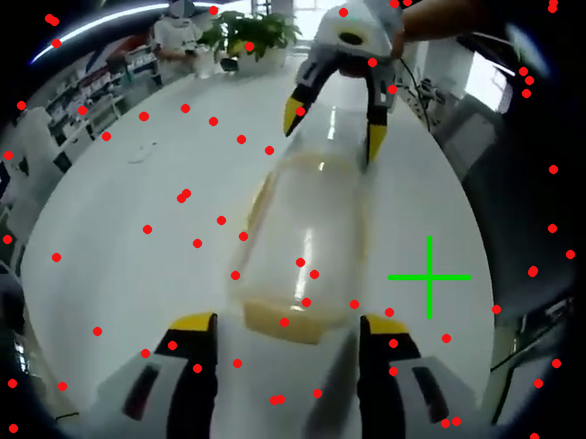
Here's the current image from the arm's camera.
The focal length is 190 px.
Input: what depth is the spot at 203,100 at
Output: around 42.5 centimetres
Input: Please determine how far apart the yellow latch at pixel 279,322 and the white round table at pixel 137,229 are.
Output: around 20.0 centimetres
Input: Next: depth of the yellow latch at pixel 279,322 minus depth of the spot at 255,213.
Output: around -5.8 centimetres
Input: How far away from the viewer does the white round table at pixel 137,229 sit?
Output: around 18.5 centimetres
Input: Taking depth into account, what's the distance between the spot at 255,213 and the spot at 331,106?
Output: around 32.9 centimetres
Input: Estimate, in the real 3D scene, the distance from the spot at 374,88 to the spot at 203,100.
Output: around 47.9 centimetres
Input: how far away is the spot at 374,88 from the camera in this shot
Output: around 15.9 centimetres
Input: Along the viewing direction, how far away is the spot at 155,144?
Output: around 29.6 centimetres
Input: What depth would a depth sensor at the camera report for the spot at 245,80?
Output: around 52.6 centimetres
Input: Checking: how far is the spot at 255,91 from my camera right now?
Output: around 43.1 centimetres
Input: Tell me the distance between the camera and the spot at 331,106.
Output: around 36.3 centimetres
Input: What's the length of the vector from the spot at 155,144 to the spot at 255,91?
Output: around 30.1 centimetres
